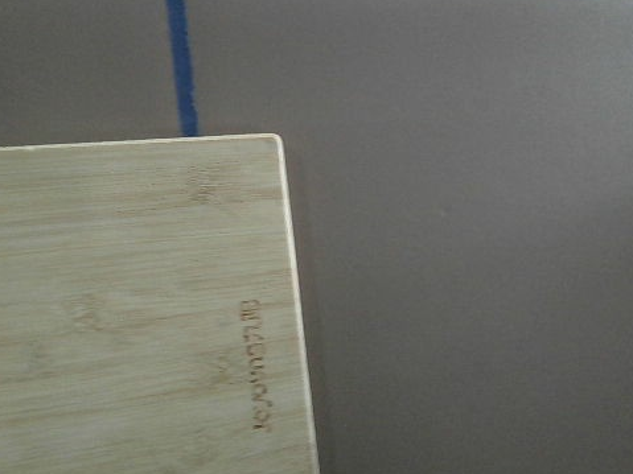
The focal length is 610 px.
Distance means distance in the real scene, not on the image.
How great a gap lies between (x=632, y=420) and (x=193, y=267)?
11.65 inches

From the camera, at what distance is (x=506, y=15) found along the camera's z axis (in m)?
0.36

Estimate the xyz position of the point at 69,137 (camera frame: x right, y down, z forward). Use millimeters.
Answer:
(-125, -50, 315)

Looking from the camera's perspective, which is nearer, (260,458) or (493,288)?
(260,458)

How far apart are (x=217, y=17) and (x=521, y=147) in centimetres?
19.2

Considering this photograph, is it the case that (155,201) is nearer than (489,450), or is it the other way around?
(155,201)

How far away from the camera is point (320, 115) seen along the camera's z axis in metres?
0.34

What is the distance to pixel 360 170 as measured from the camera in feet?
1.14

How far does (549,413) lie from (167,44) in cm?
31.2

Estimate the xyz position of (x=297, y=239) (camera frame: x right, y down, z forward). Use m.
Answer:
(-0.010, 0.001, 0.342)

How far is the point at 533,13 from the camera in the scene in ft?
1.19

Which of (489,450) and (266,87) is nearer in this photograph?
(266,87)

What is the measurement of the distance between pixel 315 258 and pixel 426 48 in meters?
0.14

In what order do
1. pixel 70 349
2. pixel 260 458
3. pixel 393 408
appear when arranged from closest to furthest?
pixel 70 349 < pixel 260 458 < pixel 393 408

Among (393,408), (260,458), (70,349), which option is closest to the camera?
(70,349)

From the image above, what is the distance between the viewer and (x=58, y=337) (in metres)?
0.31

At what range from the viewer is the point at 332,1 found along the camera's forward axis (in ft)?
1.11

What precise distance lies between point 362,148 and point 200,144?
3.56 inches

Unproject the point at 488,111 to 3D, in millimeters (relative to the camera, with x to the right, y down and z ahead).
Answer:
(103, -75, 360)

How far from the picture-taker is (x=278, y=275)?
0.33 m

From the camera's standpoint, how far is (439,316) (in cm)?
36.1

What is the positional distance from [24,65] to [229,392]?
0.640 ft

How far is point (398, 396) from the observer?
14.11 inches
